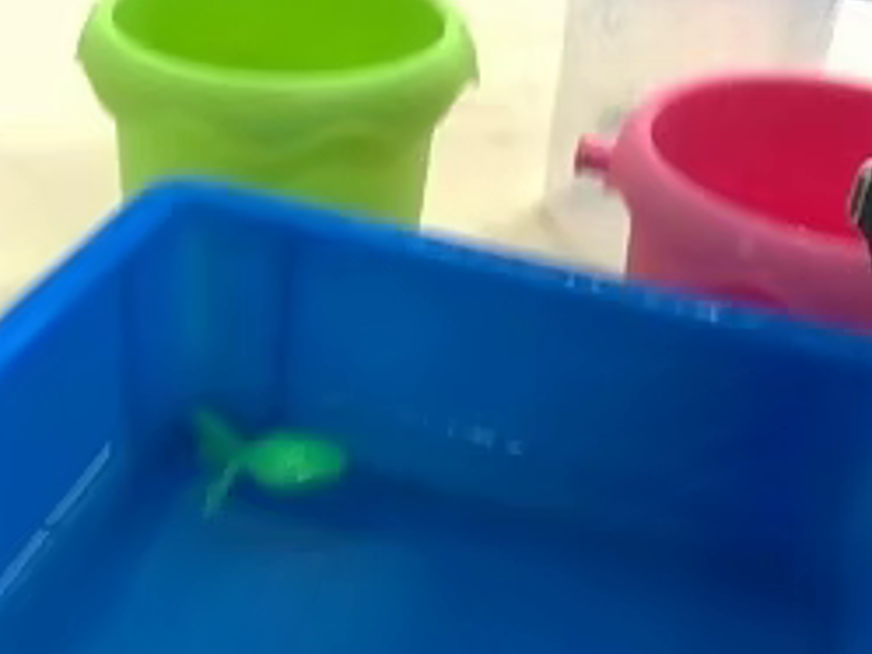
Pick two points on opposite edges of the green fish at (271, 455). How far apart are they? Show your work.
Physical size ≈ 3.6 cm
Edges: (206, 463), (341, 447)
Apparent size = √((341 - 206)² + (463 - 447)²) = 136 px
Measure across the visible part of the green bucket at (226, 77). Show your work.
Physical size ≈ 10.8 cm
Edges: (81, 63), (454, 100)
Apparent size = √((454 - 81)² + (100 - 63)²) = 375 px
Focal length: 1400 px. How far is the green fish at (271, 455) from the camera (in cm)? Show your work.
Depth = focal length × physical size / apparent size = 1400 × 3.6 / 136 = 37.1 cm
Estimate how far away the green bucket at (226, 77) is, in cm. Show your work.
Depth = focal length × physical size / apparent size = 1400 × 10.8 / 375 = 40.3 cm
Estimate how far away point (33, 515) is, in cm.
31.9
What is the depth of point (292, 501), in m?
0.355
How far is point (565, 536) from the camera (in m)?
0.335
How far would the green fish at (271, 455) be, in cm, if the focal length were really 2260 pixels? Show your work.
Depth = focal length × physical size / apparent size = 2260 × 3.6 / 136 = 59.8 cm
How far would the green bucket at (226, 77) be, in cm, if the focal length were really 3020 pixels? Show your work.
Depth = focal length × physical size / apparent size = 3020 × 10.8 / 375 = 87.0 cm
